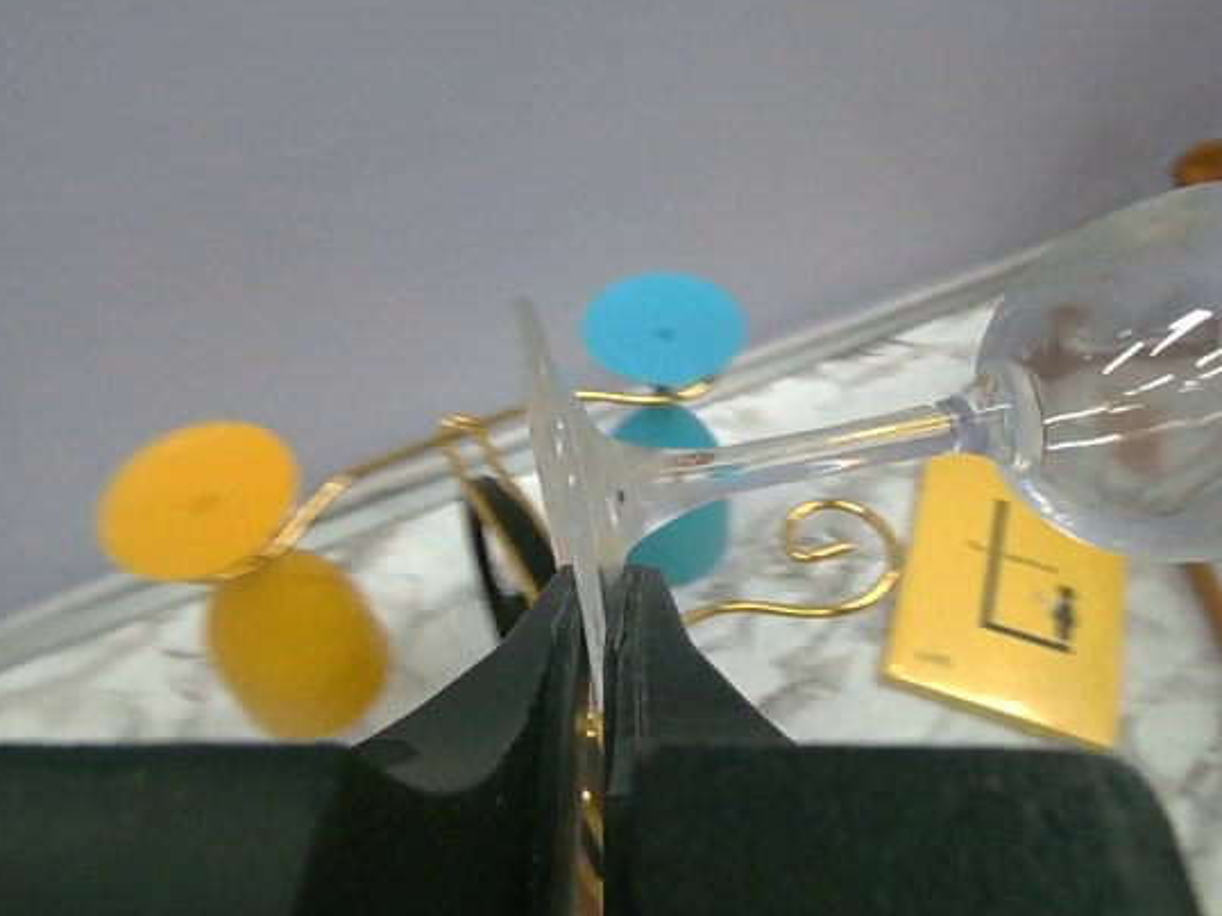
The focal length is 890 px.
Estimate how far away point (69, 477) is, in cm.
53.6
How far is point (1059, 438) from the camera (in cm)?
15.6
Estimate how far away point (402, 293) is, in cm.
54.7
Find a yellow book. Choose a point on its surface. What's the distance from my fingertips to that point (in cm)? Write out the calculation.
Where the fingertips would meet: pixel (606, 587), depth ≈ 14.9 cm
Yellow book: pixel (1012, 611), depth ≈ 60.5 cm
Ahead = object depth − fingertip depth = 60.5 − 14.9 = 45.6 cm
Right of the fingertips ≈ 25.5 cm
Down from the fingertips ≈ 7.3 cm
Total distance = √(ahead² + right² + down²) = √(45.6² + 25.5² + 7.3²) = 52.8 cm
